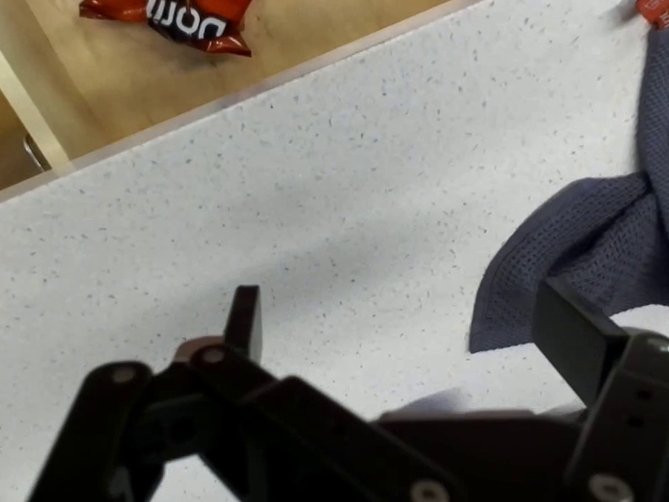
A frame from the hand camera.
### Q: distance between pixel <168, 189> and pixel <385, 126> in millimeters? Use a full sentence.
The 3D distance between pixel <168, 189> and pixel <385, 126> comes to 120 mm.

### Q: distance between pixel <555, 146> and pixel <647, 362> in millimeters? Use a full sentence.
The 3D distance between pixel <555, 146> and pixel <647, 362> comes to 214 mm.

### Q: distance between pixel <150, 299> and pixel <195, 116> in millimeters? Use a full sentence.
The 3D distance between pixel <150, 299> and pixel <195, 116> comes to 109 mm.

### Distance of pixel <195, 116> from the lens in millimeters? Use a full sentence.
The distance from the camera to pixel <195, 116> is 265 mm.

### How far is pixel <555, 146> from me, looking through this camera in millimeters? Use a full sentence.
The depth of pixel <555, 146> is 303 mm.

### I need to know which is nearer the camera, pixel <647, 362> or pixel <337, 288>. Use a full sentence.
Checking pixel <647, 362> against pixel <337, 288>, the one with less depth is pixel <647, 362>.

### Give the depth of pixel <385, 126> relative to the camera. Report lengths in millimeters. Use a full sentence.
The distance from the camera to pixel <385, 126> is 276 mm.

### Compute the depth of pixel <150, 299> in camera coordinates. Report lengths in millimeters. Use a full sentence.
By my estimate, pixel <150, 299> is 293 mm from the camera.

